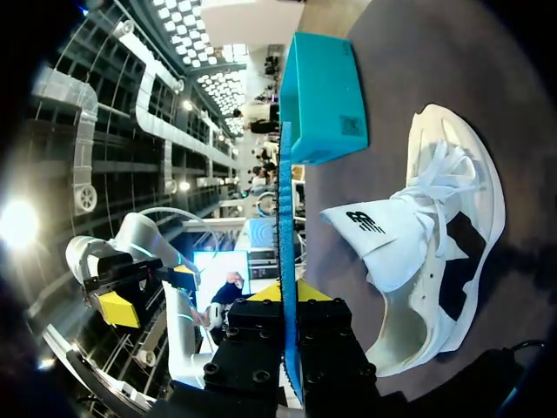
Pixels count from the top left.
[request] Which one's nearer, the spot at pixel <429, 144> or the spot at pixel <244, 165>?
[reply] the spot at pixel <429, 144>
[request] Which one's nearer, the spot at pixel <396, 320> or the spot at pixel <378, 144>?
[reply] the spot at pixel <396, 320>
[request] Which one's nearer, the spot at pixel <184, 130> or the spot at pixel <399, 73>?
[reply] the spot at pixel <399, 73>
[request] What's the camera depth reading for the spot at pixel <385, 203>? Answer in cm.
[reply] about 11.7cm
